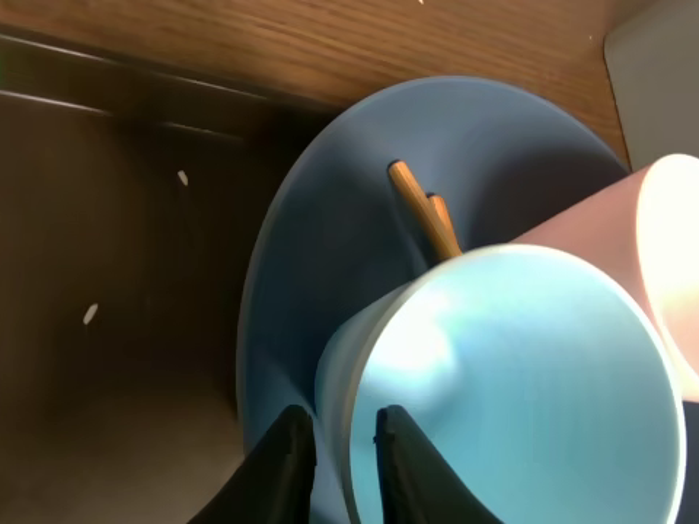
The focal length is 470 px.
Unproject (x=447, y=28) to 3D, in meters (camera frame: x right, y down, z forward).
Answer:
(0.052, -0.124, 0.251)

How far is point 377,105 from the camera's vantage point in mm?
152

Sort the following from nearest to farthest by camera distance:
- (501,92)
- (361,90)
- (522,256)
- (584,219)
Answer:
1. (522,256)
2. (584,219)
3. (501,92)
4. (361,90)

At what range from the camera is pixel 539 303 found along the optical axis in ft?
0.380

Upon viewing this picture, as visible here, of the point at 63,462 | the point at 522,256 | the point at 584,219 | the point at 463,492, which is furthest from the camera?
the point at 584,219

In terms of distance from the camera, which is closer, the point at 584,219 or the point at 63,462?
the point at 63,462

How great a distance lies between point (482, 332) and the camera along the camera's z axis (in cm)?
13.4

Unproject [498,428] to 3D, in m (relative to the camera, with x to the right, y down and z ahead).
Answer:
(0.043, 0.048, 0.137)

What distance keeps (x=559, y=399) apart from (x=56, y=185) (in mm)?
162

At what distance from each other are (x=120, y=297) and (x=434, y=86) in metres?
0.126

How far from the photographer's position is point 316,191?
0.151 m

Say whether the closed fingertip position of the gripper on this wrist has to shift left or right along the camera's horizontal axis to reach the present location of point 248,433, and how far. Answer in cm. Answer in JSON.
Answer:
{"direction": "left", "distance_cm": 2.2}

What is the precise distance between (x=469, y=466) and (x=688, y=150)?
0.237 meters

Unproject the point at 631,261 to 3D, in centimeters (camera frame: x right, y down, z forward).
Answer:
(7.9, 0.0, 13.3)

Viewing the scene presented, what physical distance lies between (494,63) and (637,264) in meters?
0.171

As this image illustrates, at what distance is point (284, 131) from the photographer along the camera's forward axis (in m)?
0.185

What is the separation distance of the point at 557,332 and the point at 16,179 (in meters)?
0.163

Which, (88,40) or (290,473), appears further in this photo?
(88,40)

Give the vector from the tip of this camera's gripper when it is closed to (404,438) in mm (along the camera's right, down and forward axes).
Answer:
(12, -5, -18)

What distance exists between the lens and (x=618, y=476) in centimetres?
10.9

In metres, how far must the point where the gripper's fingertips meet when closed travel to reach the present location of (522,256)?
0.053

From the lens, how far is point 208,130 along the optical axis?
0.574 feet

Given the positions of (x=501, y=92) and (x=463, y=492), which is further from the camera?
(x=501, y=92)

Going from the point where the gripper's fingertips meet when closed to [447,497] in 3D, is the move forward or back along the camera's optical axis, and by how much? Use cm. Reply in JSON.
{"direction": "back", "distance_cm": 3.5}

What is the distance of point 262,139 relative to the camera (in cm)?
18.3

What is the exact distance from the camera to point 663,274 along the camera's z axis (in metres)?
0.173

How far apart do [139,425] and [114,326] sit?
0.103 ft
